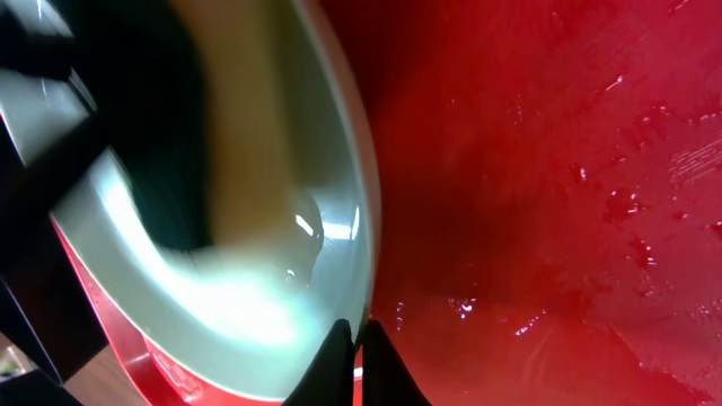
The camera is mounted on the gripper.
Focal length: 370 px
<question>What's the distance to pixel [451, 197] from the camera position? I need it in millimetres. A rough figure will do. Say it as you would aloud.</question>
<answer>eighty-eight millimetres</answer>
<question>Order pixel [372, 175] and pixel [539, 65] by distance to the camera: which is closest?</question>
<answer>pixel [539, 65]</answer>
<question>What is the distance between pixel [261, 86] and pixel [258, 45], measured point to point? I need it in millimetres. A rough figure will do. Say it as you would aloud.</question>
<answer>ten millimetres</answer>
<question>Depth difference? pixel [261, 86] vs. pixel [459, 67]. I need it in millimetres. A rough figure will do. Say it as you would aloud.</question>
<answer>twenty-five millimetres</answer>
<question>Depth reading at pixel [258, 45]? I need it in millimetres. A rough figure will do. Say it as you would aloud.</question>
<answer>ninety-five millimetres</answer>
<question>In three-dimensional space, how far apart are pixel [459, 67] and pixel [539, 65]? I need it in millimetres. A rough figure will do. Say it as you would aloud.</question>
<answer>fifteen millimetres</answer>
